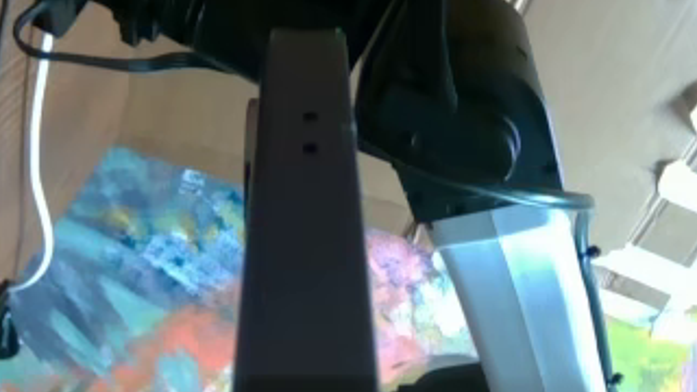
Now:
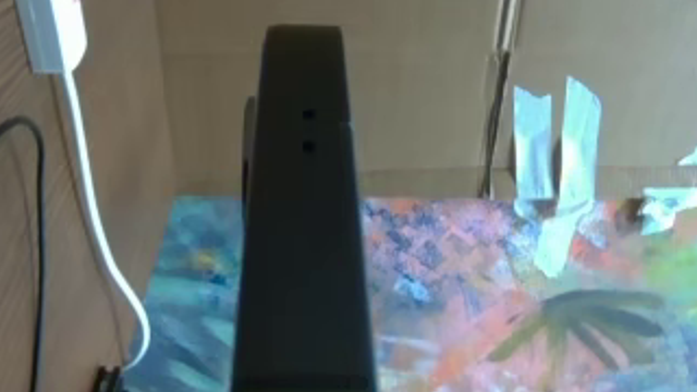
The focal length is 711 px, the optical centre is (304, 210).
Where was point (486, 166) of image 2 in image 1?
hidden
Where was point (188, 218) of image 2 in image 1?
[118, 171]
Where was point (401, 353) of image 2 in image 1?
hidden
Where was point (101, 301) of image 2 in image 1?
[12, 209]
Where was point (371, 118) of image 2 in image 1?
hidden
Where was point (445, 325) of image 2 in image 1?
hidden
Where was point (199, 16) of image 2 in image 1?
out of view
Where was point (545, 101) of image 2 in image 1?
hidden
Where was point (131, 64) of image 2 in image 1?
out of view
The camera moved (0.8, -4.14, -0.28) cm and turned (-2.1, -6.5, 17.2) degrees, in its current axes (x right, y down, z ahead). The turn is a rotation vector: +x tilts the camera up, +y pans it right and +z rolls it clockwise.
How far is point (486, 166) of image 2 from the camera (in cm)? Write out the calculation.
Match in image 1: hidden, so can't triangulate
Depth by eye ≈ 100.2 cm
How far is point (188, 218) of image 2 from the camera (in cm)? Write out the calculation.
Match in image 1: (118, 171)
Lens distortion: small
With the camera's turn undone = (118, 171) rotated by (2.1, 6.5, -17.2) degrees = (194, 190)
Disparity in y = 190 - 218 = -28 px
Pixels from centre = 190 - 210 = -20 px
Depth = (focal length × move down - pixels from centre × move ahead) / disparity = (711 × (-4.14) - (-20) × (-0.28)) / (-28) = (-2943.54 - 5.6) / (-28) = -2949.14 / (-28) = 105.3 cm
